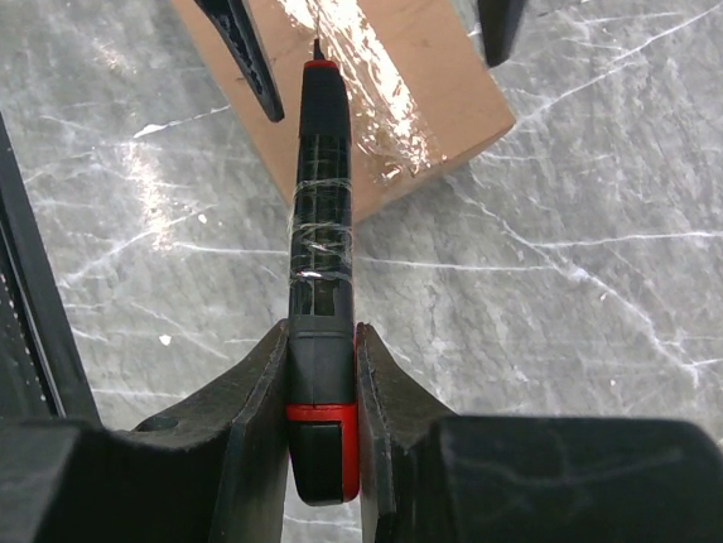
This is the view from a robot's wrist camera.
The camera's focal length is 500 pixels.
<question>Does sliding the box at (434, 61) across to the cutter bring it closer to the camera or take it farther from the camera?
A) closer
B) farther</question>
<answer>A</answer>
<question>If the cutter stays put, which way does the box at (434, 61) go to reach it, right or left?
A) right
B) left</question>
<answer>B</answer>
<question>To drag the cutter across to the box at (434, 61), does it go up or down in the image?
A) up
B) down</question>
<answer>A</answer>
<question>I'm curious, is the cutter narrower than 2.9cm?
A) No
B) Yes</question>
<answer>B</answer>
